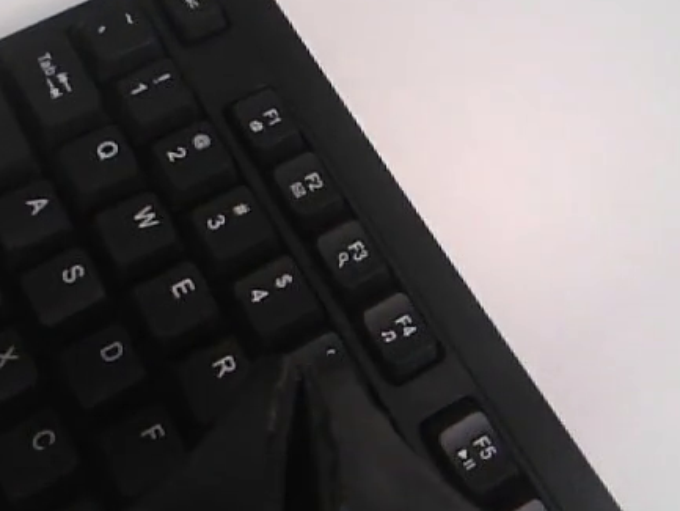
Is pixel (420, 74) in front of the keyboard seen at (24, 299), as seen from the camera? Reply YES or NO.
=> NO.
